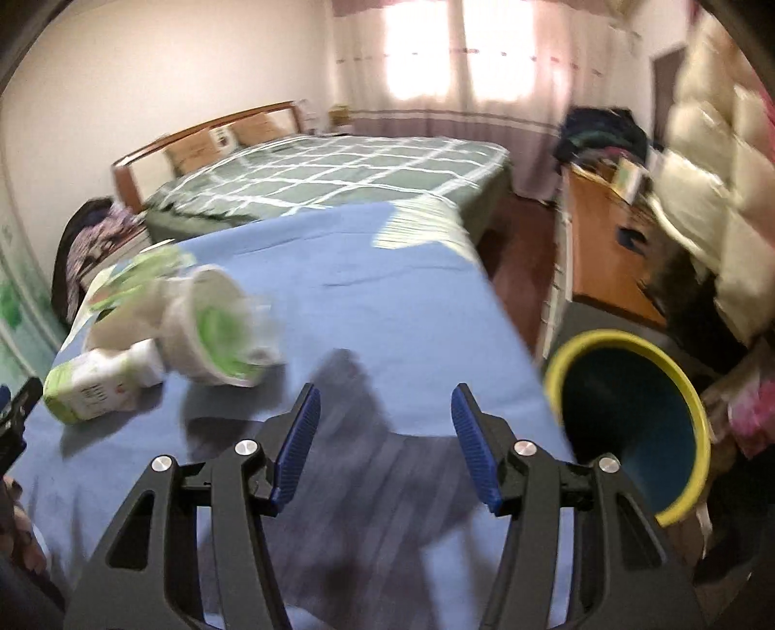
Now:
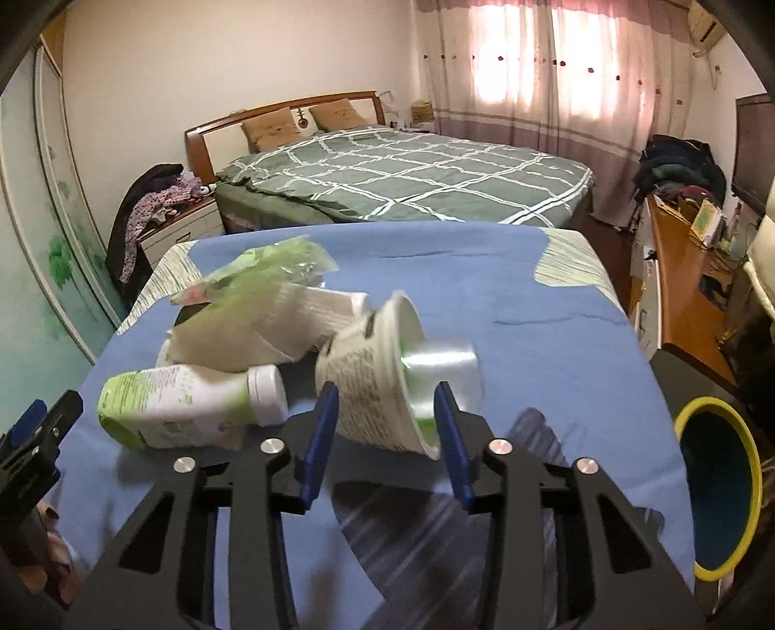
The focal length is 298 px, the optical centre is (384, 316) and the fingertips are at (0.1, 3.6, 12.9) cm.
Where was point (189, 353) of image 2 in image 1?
[98, 340]
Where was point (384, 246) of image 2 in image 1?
[248, 243]
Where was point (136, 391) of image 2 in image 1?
[66, 373]
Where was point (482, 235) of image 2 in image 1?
[333, 217]
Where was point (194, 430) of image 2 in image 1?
[101, 394]
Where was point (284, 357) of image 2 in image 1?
[158, 333]
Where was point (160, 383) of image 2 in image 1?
[80, 364]
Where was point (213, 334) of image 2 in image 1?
[112, 323]
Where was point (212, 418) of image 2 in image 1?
[110, 383]
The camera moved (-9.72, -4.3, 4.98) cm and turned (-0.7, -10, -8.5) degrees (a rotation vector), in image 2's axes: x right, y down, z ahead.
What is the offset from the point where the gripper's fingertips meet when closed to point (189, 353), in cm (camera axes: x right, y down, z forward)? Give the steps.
In image 1: (98, 340)
Lens distortion: too large to triangulate
Depth ≈ 17.6 cm
Right of the camera ≈ -13.8 cm
Down from the camera ≈ 2.6 cm
Offset = (right, down, depth) - fingertips = (-13.8, 2.6, 17.6) - (0.1, 3.6, 12.9) = (-13.9, -1.0, 4.7) cm
Between the fingers? no
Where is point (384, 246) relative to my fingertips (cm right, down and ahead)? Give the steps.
In image 1: (248, 243)
Lens distortion: too large to triangulate
Depth ≈ 33.5 cm
Right of the camera = (x - centre x) · depth / focal length = (384 - 384) · 33.5 / 298 = 0.0 cm
Down from the camera = (y - centre y) · depth / focal length = (246 - 316) · 33.5 / 298 = -7.9 cm
Offset = (right, down, depth) - fingertips = (0.0, -7.9, 33.5) - (0.1, 3.6, 12.9) = (-0.1, -11.5, 20.6) cm
Between the fingers? no
